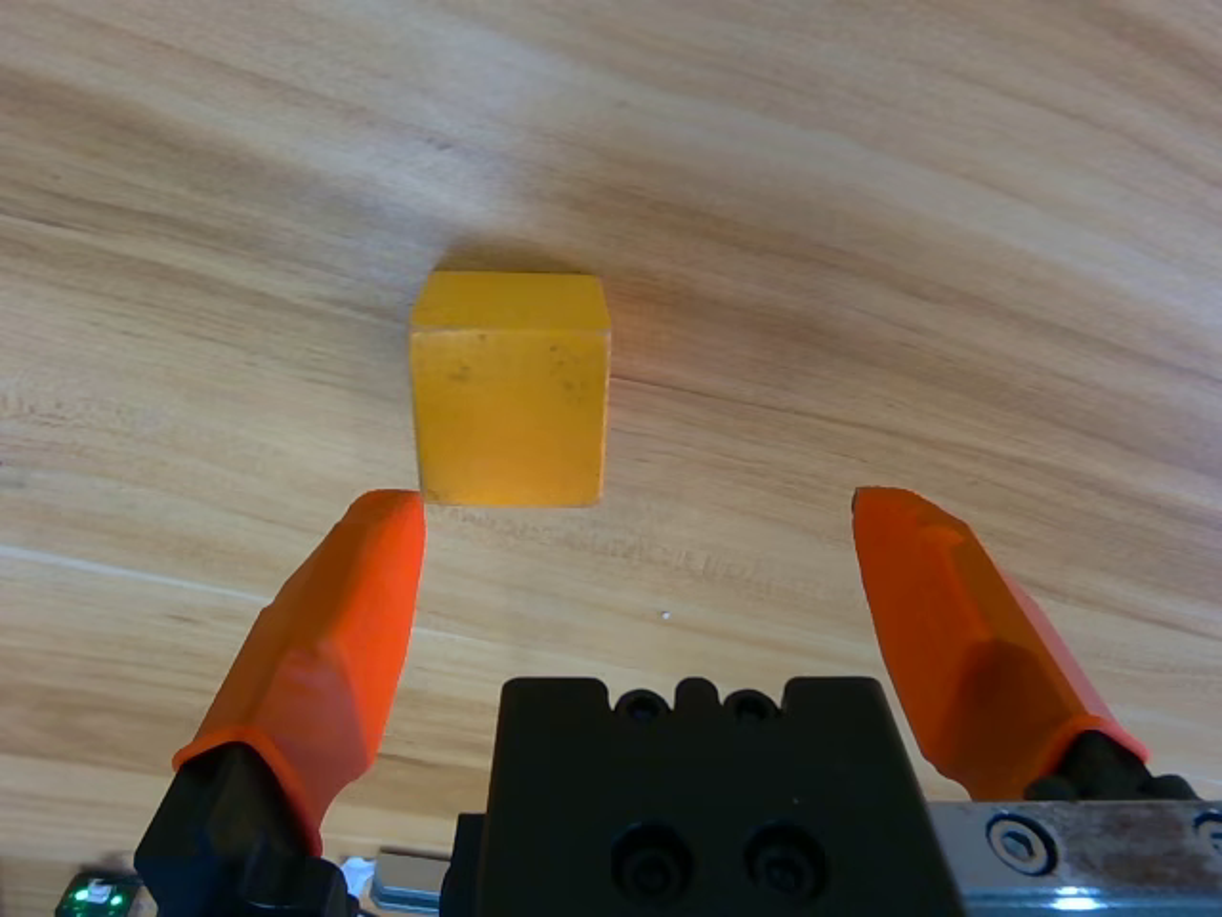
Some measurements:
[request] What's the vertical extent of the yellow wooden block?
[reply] About 0.039 metres
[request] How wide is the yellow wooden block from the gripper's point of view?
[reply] About 0.038 metres
